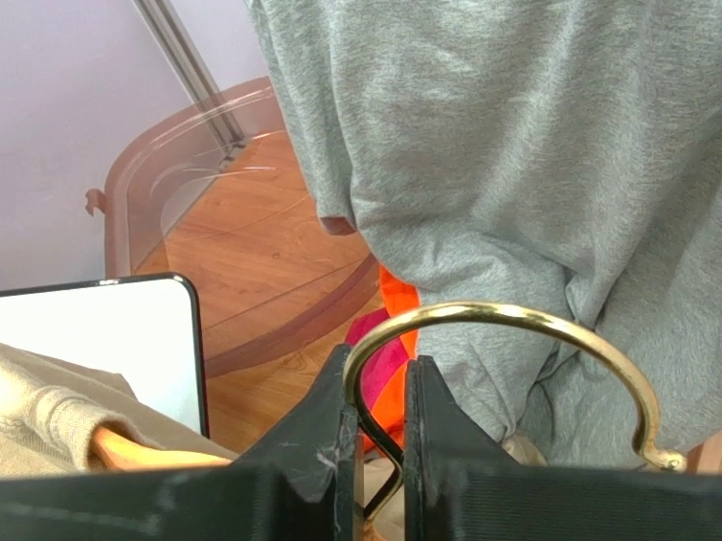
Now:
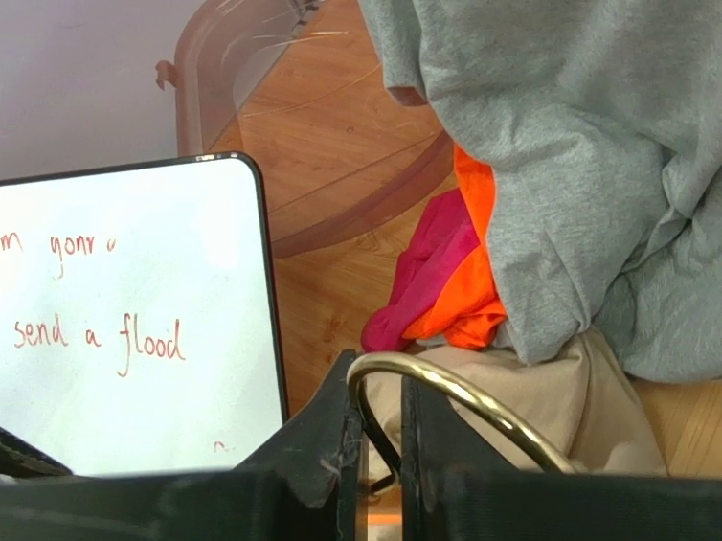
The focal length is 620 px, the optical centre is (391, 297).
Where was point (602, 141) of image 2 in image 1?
[513, 263]
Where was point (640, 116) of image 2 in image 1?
[544, 241]
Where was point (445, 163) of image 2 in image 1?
[368, 287]
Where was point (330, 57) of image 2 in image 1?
[256, 190]
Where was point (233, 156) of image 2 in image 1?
[170, 277]
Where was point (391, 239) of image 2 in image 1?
[317, 358]
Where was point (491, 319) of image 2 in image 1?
hidden
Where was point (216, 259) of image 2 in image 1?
[147, 378]
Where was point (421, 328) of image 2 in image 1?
hidden
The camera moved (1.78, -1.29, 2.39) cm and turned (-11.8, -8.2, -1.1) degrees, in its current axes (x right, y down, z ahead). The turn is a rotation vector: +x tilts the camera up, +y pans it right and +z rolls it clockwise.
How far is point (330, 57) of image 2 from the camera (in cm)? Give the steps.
In image 1: (256, 190)
Lens distortion: small
With the camera's turn undone = (256, 190) rotated by (11.8, 8.2, 1.1) degrees = (345, 53)
Parallax in x = 345 − 330 = 15 px
Pixels from centre = 345 − 391 = -46 px
Depth = (focal length × move right − pixels from centre × move ahead) ÷ parallax = (620 × 1.78 − (-46) × 2.39) ÷ 15 = (1103.6 − (-109.94)) ÷ 15 = 1213.54 ÷ 15 = 80.9 cm
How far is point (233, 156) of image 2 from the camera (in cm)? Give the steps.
In image 1: (170, 277)
Lens distortion: small
With the camera's turn undone = (170, 277) rotated by (11.8, 8.2, 1.1) degrees = (263, 146)
Parallax in x = 263 − 233 = 30 px
Pixels from centre = 263 − 391 = -128 px
Depth = (focal length × move right − pixels from centre × move ahead) ÷ parallax = (620 × 1.78 − (-128) × 2.39) ÷ 30 = (1103.6 − (-305.92)) ÷ 30 = 1409.52 ÷ 30 = 47.0 cm
